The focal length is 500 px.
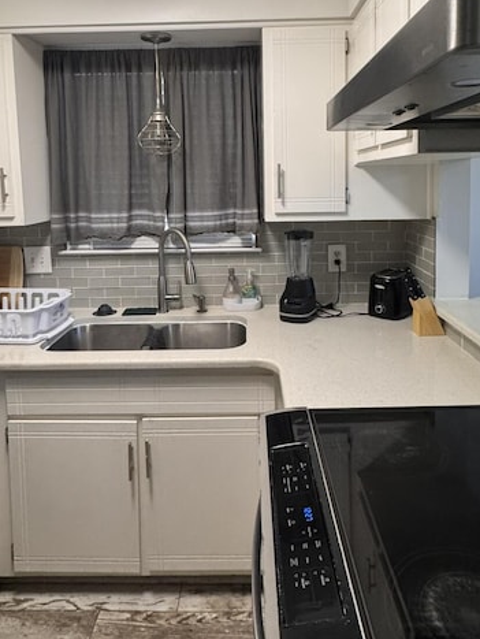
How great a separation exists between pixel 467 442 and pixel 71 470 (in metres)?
1.37

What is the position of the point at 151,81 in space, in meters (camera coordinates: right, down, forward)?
(-0.43, -1.14, 2.19)

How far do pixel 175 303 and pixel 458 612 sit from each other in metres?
1.75

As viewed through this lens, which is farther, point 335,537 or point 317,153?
point 317,153

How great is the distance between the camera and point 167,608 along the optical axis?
206 cm

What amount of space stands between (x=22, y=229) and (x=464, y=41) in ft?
7.50

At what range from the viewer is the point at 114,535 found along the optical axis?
202 cm

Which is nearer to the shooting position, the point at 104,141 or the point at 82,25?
the point at 82,25

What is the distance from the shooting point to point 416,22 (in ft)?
1.73

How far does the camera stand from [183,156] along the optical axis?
2.29m

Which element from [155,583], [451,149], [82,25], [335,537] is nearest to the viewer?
[335,537]

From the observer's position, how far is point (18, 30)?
183 centimetres

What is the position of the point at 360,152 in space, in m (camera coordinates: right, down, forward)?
(0.45, -0.64, 1.78)

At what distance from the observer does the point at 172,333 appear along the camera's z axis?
228 cm

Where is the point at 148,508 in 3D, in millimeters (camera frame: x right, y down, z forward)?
(-334, 651, 1995)

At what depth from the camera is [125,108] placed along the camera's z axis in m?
2.22

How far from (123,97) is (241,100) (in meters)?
0.56

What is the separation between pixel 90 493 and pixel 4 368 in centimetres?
55

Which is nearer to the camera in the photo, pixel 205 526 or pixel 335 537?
pixel 335 537

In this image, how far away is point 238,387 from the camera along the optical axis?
74.2 inches

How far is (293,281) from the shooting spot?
7.11ft

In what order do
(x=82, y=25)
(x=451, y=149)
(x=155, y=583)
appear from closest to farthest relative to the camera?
(x=451, y=149) → (x=82, y=25) → (x=155, y=583)

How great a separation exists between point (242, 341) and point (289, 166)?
0.77 metres
